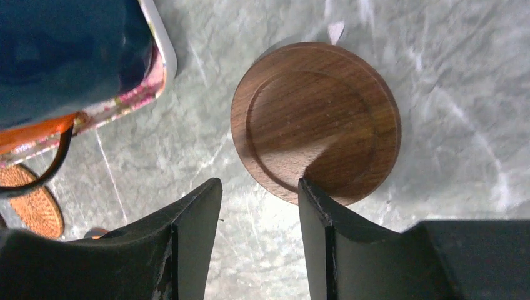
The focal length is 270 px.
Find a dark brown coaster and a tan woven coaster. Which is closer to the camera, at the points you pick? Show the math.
Dark brown coaster: at (315, 118), depth ≈ 13.1 cm
Tan woven coaster: at (35, 206), depth ≈ 32.3 cm
Compare the depths: 13.1 < 32.3
Answer: dark brown coaster
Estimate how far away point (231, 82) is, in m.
0.155
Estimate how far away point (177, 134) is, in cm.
18.9
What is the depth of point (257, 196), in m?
0.180
